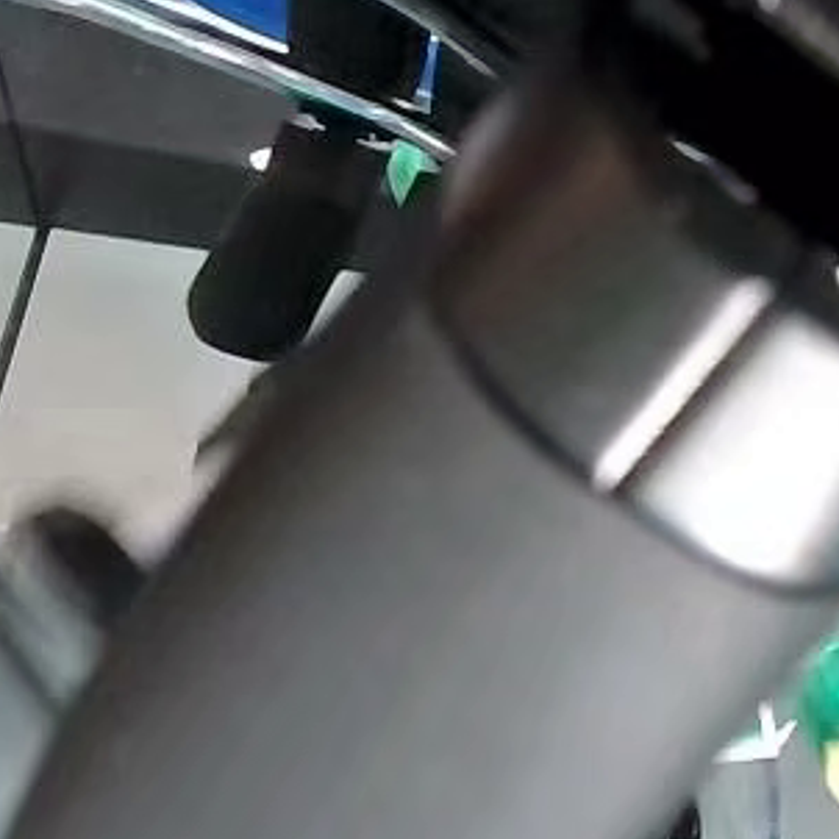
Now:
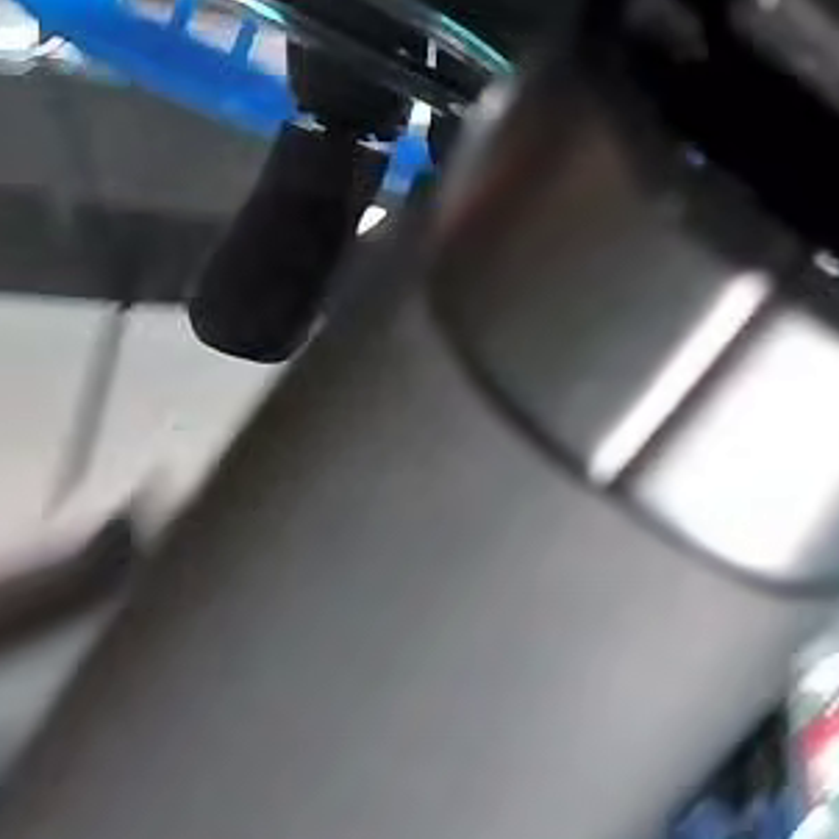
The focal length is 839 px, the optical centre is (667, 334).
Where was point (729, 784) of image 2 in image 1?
hidden
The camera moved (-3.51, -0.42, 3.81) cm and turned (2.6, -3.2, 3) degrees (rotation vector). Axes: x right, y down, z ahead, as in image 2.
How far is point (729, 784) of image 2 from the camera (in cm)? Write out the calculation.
Match in image 1: hidden, so can't triangulate
Depth: about 74.4 cm
